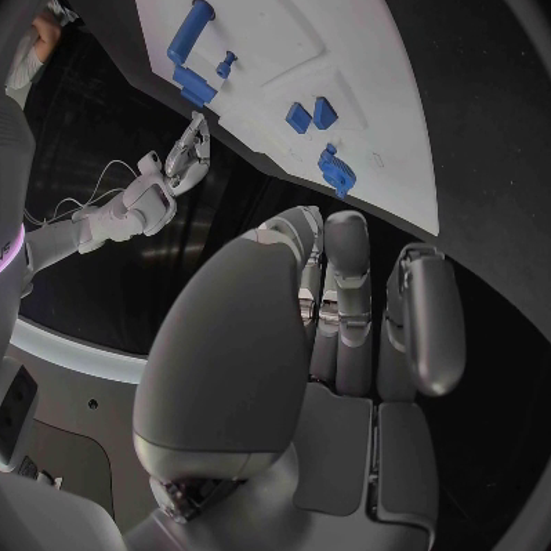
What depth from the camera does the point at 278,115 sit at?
0.21 metres

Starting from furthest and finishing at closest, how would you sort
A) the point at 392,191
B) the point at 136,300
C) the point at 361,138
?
the point at 136,300 > the point at 392,191 > the point at 361,138

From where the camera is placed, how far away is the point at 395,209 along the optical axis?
236mm

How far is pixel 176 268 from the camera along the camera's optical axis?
1.15 metres

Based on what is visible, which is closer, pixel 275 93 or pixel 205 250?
pixel 275 93

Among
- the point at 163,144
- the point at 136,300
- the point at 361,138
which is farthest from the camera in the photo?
the point at 136,300

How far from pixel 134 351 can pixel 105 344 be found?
259 millimetres

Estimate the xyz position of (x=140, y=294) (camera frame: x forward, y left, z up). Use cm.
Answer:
(109.4, 93.4, -11.0)

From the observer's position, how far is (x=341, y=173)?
0.770 ft

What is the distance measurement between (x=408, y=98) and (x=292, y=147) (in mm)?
227

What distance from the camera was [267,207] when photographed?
1.10 meters

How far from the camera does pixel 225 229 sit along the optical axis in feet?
4.00

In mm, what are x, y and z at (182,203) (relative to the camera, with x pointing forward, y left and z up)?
(1016, 557, 347)

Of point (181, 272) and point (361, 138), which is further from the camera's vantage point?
point (181, 272)

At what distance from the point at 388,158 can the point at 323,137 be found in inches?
3.25

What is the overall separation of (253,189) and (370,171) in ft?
3.55

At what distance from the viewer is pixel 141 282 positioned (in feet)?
3.51

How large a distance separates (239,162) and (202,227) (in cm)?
40.6

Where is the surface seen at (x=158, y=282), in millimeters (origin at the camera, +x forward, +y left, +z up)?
(1128, 799, -40)

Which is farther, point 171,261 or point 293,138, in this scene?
point 171,261

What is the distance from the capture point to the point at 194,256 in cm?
118.4

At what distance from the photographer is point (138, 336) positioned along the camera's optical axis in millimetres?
1197

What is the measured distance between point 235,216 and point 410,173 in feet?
3.81
